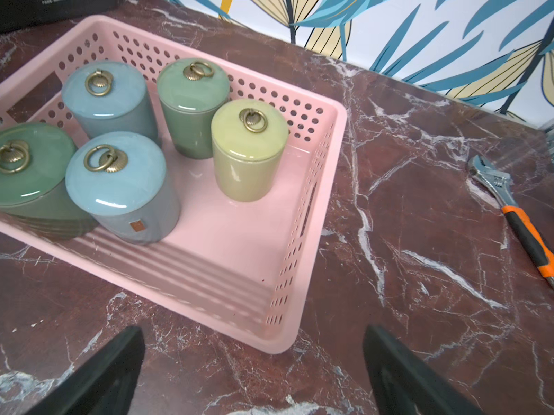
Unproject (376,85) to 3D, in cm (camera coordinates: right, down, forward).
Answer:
(18.2, -21.2, 45.3)

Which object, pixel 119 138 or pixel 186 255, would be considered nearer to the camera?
pixel 119 138

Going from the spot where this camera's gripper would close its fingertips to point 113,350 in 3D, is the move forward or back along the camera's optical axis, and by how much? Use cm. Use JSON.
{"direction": "back", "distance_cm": 2.2}

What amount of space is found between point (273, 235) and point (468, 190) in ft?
1.02

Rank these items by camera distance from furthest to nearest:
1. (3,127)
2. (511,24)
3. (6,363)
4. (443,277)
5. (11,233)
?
(511,24), (443,277), (3,127), (6,363), (11,233)

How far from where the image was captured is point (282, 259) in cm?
27.5

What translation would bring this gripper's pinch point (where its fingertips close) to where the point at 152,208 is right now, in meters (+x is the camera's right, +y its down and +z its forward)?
(-0.101, -0.048, 0.102)

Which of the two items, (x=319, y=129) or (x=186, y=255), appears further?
(x=319, y=129)

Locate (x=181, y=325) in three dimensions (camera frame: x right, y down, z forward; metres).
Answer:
(-0.097, 0.111, 0.228)

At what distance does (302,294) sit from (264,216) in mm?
126

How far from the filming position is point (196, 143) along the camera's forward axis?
0.913 ft

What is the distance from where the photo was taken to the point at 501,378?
277mm

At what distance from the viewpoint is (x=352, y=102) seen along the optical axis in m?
0.42

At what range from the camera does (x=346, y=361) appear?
249 mm

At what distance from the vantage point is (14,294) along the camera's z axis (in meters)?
0.20

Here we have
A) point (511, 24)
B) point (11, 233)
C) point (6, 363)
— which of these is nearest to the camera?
point (11, 233)

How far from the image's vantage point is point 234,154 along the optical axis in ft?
0.72

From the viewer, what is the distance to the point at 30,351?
0.19 metres

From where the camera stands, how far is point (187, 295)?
238 mm

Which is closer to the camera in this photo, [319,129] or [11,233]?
[11,233]

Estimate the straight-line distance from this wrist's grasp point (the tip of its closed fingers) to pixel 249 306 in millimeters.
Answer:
161

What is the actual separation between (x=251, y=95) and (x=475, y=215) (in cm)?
35.5

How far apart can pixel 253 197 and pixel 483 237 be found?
1.053ft

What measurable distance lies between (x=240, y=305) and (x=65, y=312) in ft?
0.56

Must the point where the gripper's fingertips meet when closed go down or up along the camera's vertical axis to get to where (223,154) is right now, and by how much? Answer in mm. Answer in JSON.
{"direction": "up", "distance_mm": 98}

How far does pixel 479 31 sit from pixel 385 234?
37.6 cm

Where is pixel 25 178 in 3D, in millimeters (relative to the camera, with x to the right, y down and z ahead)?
(-199, -21, 163)
